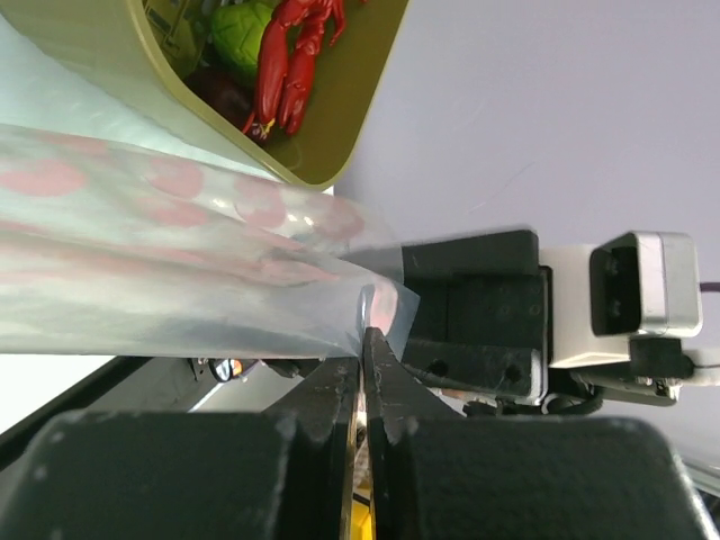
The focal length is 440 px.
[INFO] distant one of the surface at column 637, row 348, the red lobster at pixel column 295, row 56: The red lobster at pixel column 295, row 56.
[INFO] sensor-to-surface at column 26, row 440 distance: 39 cm.
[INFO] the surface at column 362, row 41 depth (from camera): 45 cm.
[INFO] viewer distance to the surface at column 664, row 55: 50 cm.
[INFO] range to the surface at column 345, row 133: 43 cm.
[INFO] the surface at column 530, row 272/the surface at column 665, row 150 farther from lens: The surface at column 665, row 150.
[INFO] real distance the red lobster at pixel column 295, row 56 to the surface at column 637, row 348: 36 cm.
